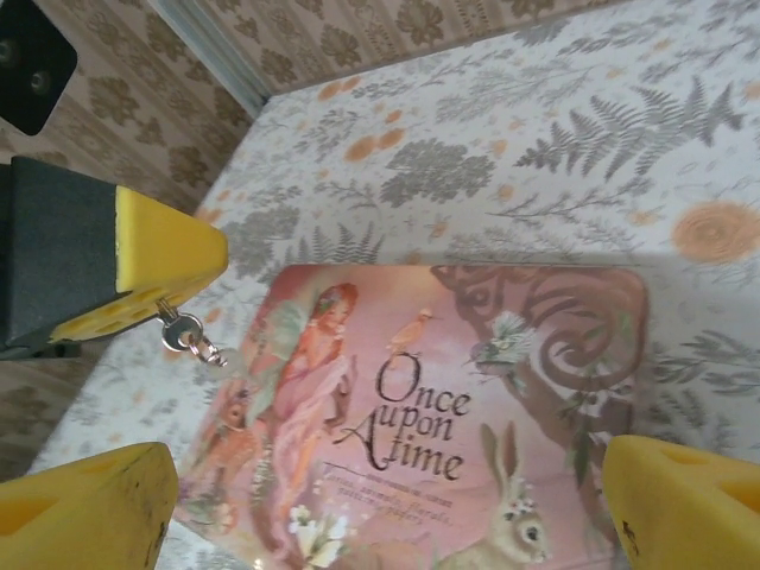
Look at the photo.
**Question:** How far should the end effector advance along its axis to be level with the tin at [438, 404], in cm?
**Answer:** 10.7 cm forward.

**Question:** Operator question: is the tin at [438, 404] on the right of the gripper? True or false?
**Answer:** true

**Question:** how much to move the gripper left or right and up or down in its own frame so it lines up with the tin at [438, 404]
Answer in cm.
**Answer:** 2.6 cm right, then 7.4 cm down.

